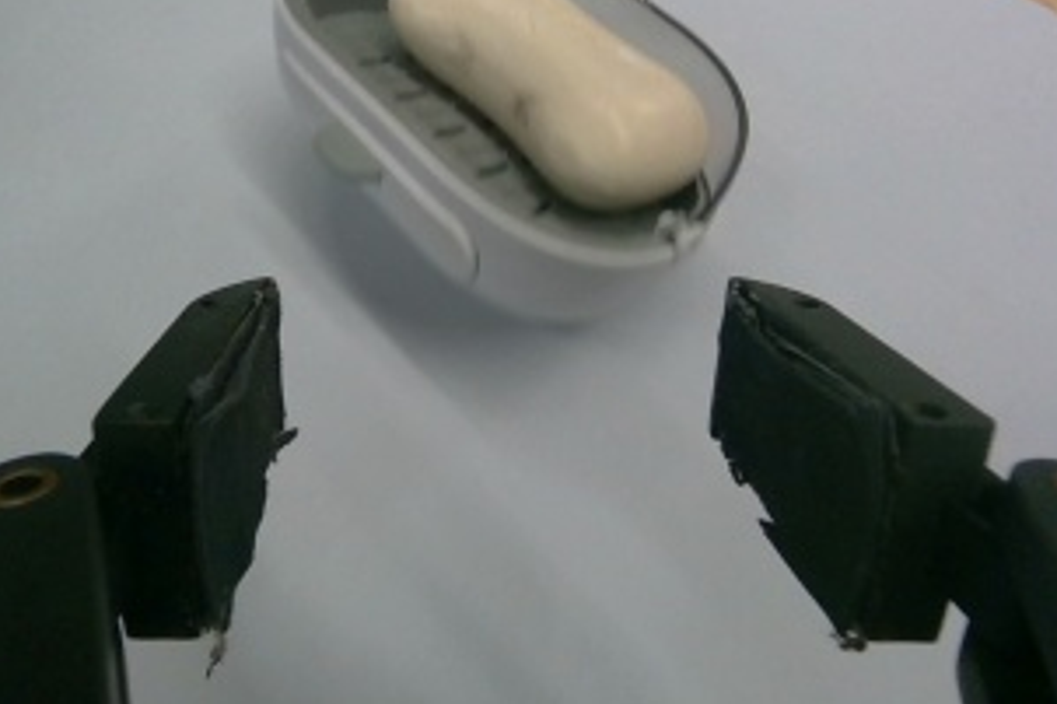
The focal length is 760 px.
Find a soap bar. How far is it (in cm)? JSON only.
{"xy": [600, 113], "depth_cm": 17.0}
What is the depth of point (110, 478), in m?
0.069
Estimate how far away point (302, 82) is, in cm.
18.7
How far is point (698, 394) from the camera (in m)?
0.204
